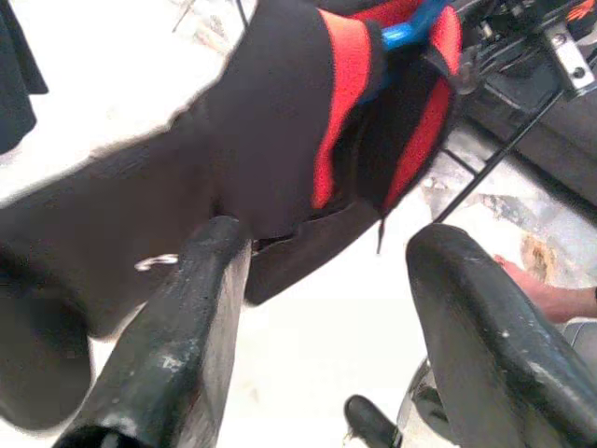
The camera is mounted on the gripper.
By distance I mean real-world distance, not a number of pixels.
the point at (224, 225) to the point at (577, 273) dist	1569 mm
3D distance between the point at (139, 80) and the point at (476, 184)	987 mm
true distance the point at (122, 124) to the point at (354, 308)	747 mm
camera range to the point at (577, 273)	1297 mm
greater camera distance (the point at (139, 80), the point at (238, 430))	the point at (139, 80)
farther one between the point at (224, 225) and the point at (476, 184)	the point at (476, 184)
